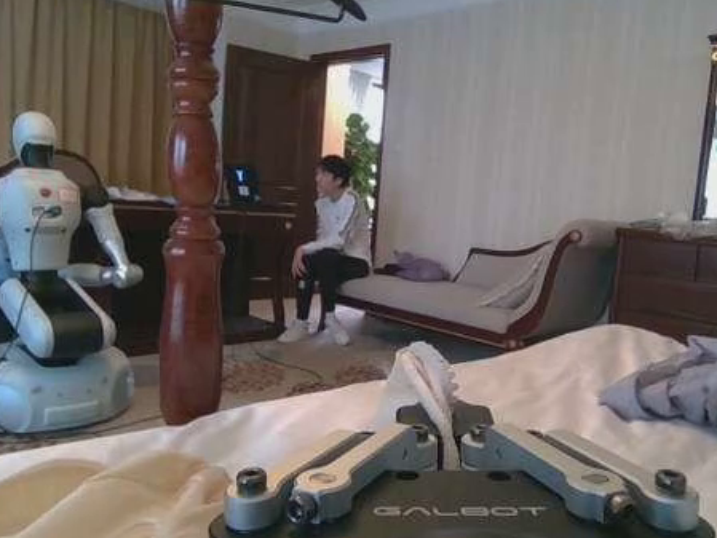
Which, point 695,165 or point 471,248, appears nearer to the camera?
point 695,165

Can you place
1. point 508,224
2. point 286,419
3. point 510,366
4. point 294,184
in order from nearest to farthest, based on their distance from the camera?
1. point 286,419
2. point 510,366
3. point 508,224
4. point 294,184

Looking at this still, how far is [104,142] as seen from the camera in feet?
16.347

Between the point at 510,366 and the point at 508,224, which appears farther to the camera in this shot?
the point at 508,224

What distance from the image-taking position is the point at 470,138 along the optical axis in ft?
14.076

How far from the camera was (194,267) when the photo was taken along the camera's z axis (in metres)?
0.970

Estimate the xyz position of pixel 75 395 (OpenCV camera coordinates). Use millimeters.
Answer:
(-1006, 452, 2309)

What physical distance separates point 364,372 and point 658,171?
196.7 centimetres

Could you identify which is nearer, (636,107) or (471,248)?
(636,107)

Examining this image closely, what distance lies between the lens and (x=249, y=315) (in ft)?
13.922

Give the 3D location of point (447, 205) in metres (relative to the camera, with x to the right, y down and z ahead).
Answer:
(0.643, -0.457, 4.441)

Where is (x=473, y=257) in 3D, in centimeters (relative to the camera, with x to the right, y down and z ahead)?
(77.9, -7.6, 418.0)

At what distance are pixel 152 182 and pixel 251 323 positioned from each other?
1936mm

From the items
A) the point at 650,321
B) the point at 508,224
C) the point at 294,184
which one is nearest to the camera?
the point at 650,321

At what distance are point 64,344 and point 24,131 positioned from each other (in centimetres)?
88.9

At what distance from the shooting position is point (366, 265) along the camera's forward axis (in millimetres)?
4201

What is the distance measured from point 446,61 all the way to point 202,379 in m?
3.904

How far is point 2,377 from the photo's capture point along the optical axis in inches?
89.01

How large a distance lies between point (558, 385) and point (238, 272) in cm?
300.4

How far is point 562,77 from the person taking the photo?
3768 mm

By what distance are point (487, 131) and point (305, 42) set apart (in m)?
2.214

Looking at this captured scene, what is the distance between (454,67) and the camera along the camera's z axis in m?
4.374

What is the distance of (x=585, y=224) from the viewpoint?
2.975 metres
